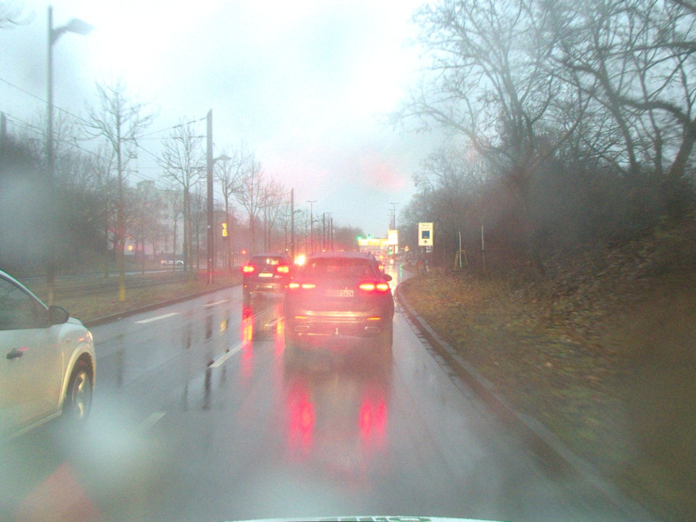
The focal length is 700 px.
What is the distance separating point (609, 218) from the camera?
21535 millimetres

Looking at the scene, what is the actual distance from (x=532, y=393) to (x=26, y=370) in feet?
15.9

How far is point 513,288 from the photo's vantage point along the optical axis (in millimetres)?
23227

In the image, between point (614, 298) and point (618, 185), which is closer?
point (614, 298)

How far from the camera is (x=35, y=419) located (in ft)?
17.1

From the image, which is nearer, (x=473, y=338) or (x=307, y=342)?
(x=307, y=342)

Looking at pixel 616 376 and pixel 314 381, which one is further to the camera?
pixel 314 381

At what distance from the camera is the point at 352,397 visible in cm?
1080

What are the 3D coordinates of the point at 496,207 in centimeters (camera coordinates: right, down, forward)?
(643, -220, 3038)

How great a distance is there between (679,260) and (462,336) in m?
3.84

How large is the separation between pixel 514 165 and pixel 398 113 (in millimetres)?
3865

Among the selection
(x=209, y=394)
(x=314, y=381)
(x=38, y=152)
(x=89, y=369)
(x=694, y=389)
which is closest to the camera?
(x=89, y=369)

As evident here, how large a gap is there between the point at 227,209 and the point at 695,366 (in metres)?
40.8

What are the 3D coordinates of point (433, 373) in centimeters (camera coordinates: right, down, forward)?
(131, 165, 1086)

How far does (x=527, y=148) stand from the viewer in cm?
2337

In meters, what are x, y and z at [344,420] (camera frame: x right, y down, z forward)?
(-0.06, 2.32, 10.71)

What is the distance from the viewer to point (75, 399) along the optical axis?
17.7 feet

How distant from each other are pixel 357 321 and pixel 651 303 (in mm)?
4900

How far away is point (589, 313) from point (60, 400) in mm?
10489

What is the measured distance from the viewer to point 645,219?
1909 cm

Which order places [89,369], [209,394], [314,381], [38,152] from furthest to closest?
[38,152] → [314,381] → [209,394] → [89,369]

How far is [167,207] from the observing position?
69926mm

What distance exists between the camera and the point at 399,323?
35.9 feet
